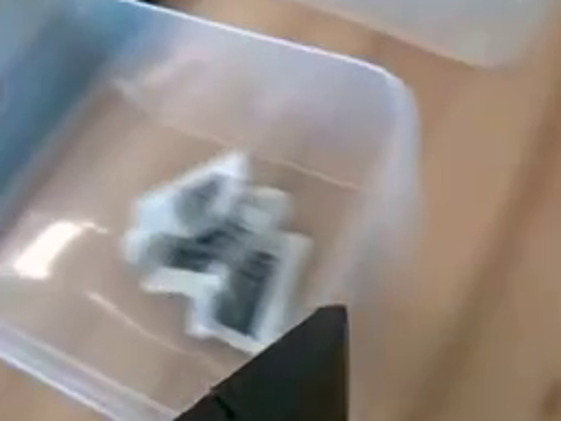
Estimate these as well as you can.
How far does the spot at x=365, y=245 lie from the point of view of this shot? 26.4 cm.
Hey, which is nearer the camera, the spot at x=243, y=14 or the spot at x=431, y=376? The spot at x=431, y=376.
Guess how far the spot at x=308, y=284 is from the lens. 29.3 cm.
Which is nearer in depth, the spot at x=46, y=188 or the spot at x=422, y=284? The spot at x=422, y=284.
